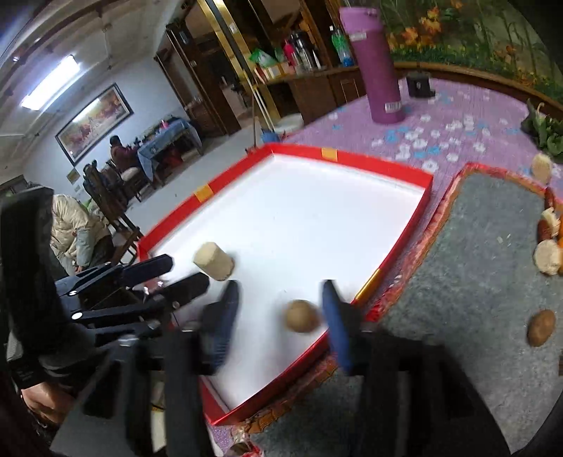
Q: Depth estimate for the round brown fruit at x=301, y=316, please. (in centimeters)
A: 12.4 centimeters.
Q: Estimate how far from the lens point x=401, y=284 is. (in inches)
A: 5.3 inches.
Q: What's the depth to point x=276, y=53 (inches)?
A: 61.2 inches.
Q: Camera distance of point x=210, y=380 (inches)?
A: 5.1 inches.
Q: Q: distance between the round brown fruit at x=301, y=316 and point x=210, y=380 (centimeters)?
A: 8.9 centimeters.
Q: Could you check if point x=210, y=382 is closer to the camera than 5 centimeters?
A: No.
